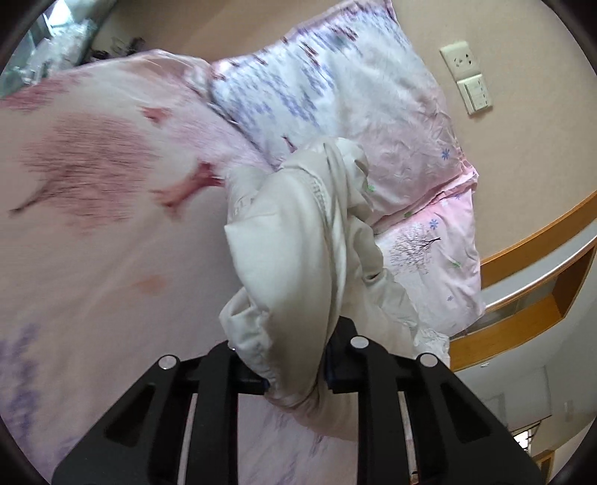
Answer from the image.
Which one is closer to the lens, the spot at pixel <431, 252> or the spot at pixel <231, 275>, in this image? Answer in a sentence.

Between the spot at pixel <431, 252> and the spot at pixel <231, 275>, the one closer to the camera is the spot at pixel <231, 275>.

Measured from the camera, is the spot at pixel <334, 358> farther than the spot at pixel <299, 169>? Return a boolean.

false

Depth of the spot at pixel <154, 358> from the viewer in m? Answer in a sentence.

In camera coordinates, the spot at pixel <154, 358> has a depth of 0.119 metres.

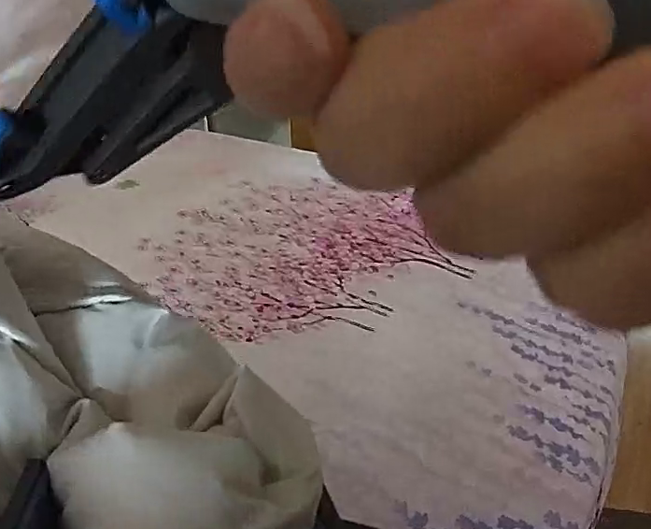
Which one is closer to the lens, the spot at pixel <247, 212> or the spot at pixel <286, 458>, in this image? Answer in a sentence.

Between the spot at pixel <247, 212> and the spot at pixel <286, 458>, the one closer to the camera is the spot at pixel <286, 458>.

Measured from the camera, is the spot at pixel <491, 345> farther than the spot at pixel <598, 464>? Return a boolean.

true

Depth of the spot at pixel <148, 492> from the viewer in m? Answer in a sentence.

In camera coordinates, the spot at pixel <148, 492> has a depth of 0.090 metres.

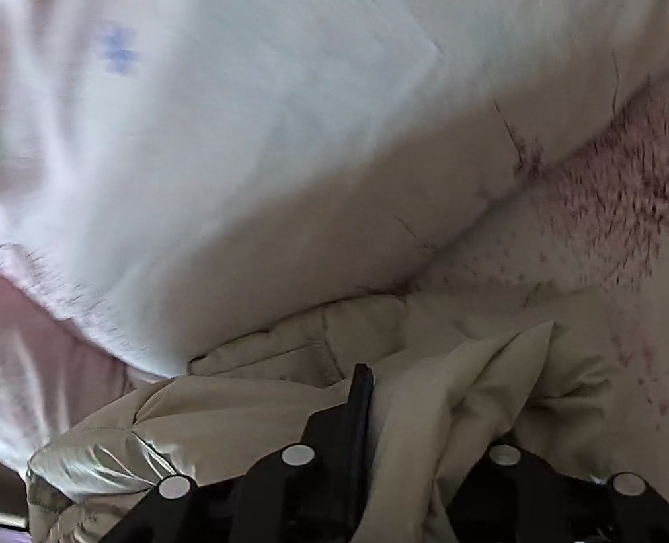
Which one is closer to the lens, the spot at pixel <403, 199> or the spot at pixel <301, 364>, in this image? Answer in a sentence.

Between the spot at pixel <403, 199> and the spot at pixel <301, 364>, the one closer to the camera is the spot at pixel <403, 199>.

Measured from the camera, is the spot at pixel <347, 411> farther than the spot at pixel <523, 242>? Return a boolean.

false

Depth of the spot at pixel <513, 78> from the viewer in m? Answer in a sentence.

In camera coordinates, the spot at pixel <513, 78> has a depth of 0.128 metres.

